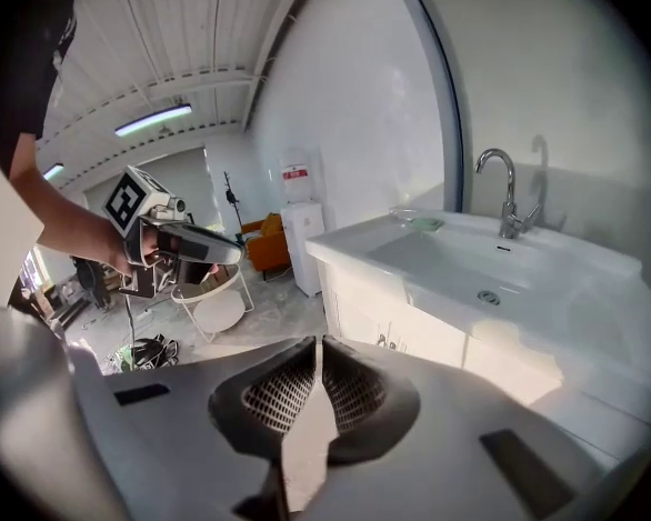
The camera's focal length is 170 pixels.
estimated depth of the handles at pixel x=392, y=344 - 15.3in
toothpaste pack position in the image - No toothpaste pack visible
